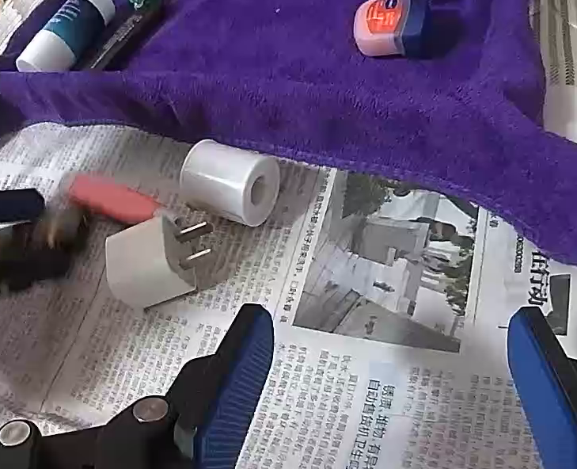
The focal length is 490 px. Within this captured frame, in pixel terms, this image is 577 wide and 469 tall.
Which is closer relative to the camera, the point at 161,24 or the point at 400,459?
the point at 400,459

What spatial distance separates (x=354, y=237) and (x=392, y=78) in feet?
0.262

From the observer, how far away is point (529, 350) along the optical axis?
94mm

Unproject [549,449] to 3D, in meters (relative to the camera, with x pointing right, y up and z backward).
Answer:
(0.046, -0.042, -0.076)

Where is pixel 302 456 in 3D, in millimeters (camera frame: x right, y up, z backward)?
(2, -74, -151)

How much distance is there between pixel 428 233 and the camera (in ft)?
0.581

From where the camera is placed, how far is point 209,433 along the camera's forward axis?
0.079 metres

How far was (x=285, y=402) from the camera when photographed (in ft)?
0.538

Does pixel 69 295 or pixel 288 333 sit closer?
pixel 288 333

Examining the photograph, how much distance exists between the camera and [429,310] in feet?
0.536

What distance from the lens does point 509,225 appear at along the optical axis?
6.57 inches

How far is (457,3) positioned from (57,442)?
0.252 meters

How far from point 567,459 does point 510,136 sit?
0.354 feet

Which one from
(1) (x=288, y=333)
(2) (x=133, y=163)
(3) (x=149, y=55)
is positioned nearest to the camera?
(1) (x=288, y=333)

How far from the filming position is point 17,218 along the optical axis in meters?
0.234

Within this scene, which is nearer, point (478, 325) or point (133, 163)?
point (478, 325)

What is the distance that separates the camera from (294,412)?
161 millimetres

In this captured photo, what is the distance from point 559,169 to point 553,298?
4.5 centimetres

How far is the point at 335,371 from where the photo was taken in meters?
0.164

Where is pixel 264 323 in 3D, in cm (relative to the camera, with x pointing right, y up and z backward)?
(-0.6, -2.2, -11.8)

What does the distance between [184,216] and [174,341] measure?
5.7 cm

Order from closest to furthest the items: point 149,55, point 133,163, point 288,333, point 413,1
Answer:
point 288,333 → point 413,1 → point 133,163 → point 149,55

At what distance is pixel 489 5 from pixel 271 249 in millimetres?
166
